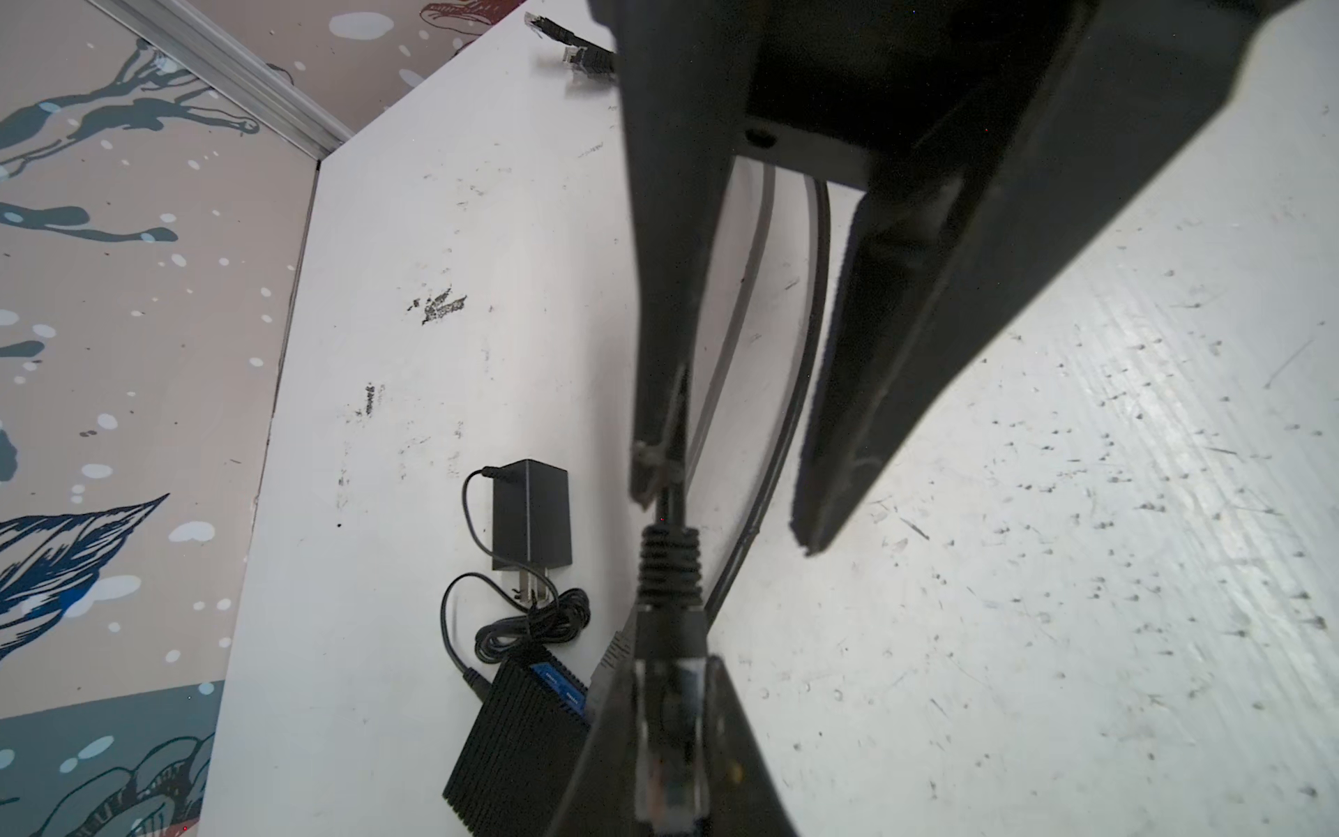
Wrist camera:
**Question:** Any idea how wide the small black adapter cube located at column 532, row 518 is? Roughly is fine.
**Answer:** ~4 cm

